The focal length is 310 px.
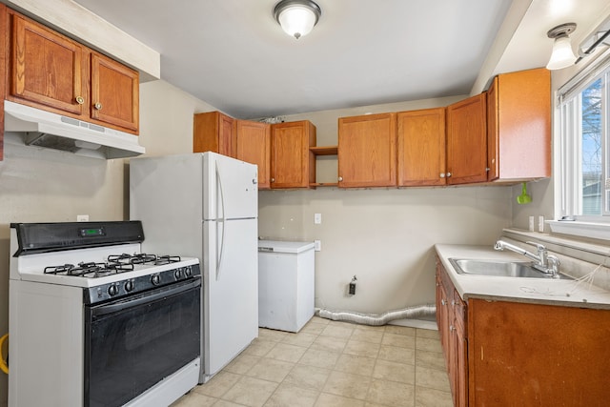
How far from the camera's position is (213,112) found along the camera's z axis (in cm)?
321

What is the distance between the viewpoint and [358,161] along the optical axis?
3203 millimetres

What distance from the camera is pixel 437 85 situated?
297 cm

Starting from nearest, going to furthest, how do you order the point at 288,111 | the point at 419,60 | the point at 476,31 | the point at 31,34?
the point at 31,34, the point at 476,31, the point at 419,60, the point at 288,111

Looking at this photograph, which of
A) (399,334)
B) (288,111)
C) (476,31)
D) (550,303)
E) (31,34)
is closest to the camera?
(550,303)

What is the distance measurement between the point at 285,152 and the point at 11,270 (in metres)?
2.44

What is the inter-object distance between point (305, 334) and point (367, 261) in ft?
3.37

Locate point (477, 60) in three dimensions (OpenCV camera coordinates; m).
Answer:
(1.36, -1.13, 2.46)

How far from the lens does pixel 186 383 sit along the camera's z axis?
6.63 ft

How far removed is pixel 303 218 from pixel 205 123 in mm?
1527

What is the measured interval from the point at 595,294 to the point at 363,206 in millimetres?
2281

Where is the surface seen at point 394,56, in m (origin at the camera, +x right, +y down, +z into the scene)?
(0.69, -1.14, 2.42)

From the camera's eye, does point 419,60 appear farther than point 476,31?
Yes

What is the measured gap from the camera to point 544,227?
225 centimetres

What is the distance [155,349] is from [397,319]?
2.40m

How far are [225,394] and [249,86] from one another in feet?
8.39

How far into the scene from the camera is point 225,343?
2.35 m

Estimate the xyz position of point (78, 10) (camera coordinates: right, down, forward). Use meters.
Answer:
(-1.32, -1.12, 1.82)

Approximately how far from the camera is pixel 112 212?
2385mm

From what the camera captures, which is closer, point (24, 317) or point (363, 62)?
point (24, 317)

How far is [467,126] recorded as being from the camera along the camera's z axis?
268cm

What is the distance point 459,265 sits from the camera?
2201 mm
